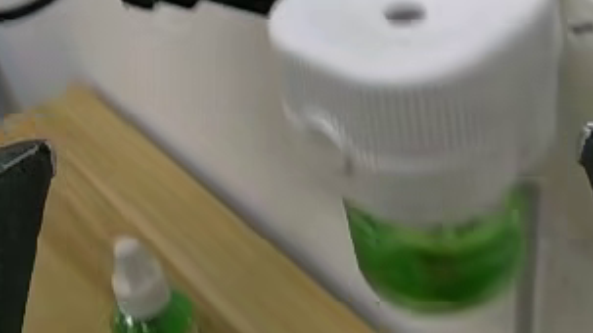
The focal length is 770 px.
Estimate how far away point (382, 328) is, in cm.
41.7
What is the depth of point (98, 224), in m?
0.503
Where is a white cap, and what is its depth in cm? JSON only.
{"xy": [139, 283], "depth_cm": 37.6}
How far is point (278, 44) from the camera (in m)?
0.159
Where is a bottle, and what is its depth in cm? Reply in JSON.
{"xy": [151, 326], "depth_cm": 38.6}
